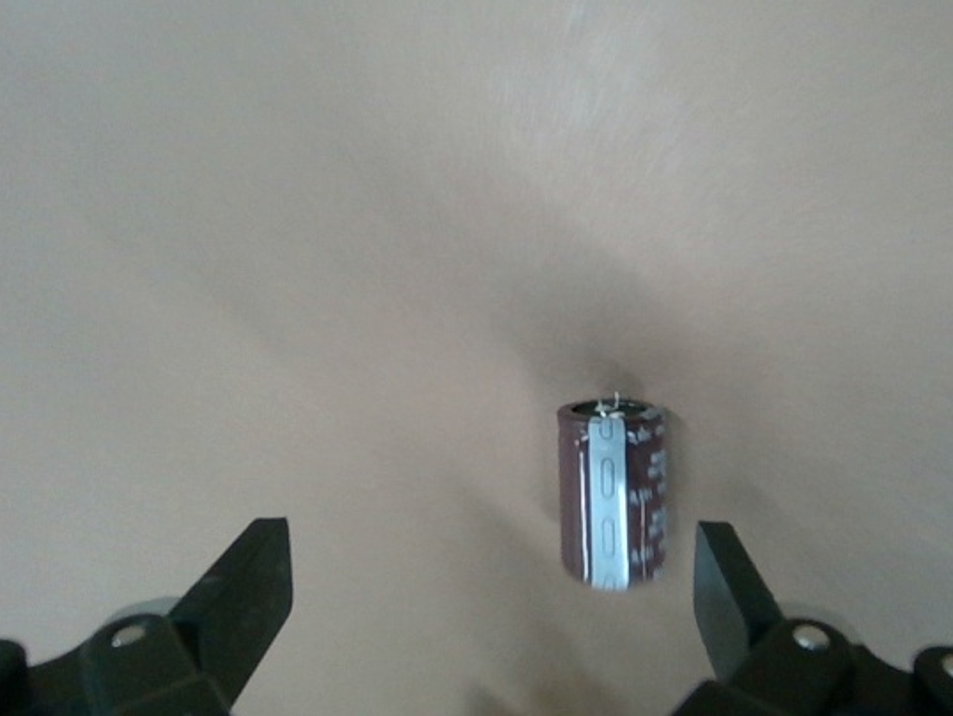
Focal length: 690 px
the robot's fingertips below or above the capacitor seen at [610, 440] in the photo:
below
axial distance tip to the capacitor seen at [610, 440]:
1.9 cm
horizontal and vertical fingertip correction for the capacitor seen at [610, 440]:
right by 3.0 cm, up by 2.3 cm
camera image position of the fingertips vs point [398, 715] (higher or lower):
higher
